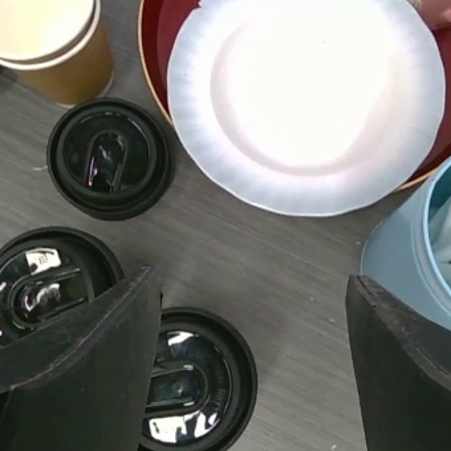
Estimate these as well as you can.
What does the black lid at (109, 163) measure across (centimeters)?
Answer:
It's about 9.2 centimeters across.
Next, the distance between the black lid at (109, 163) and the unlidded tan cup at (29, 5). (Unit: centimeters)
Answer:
Close to 11.4 centimeters.
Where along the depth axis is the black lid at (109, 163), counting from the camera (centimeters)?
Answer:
Around 37.7 centimeters.
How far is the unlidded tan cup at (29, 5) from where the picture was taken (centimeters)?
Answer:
Close to 33.2 centimeters.
